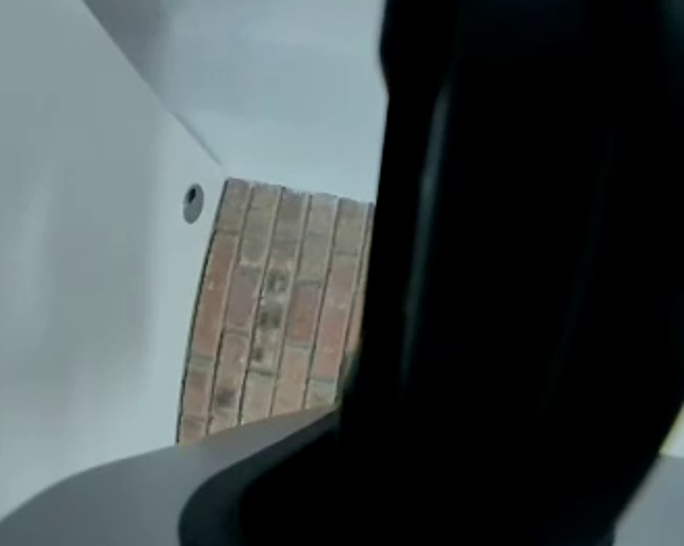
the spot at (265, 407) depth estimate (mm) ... 422
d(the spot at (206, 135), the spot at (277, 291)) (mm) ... 223
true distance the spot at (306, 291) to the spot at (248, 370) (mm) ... 137
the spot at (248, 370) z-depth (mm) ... 422
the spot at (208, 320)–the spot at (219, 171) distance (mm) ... 209
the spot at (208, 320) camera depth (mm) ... 422
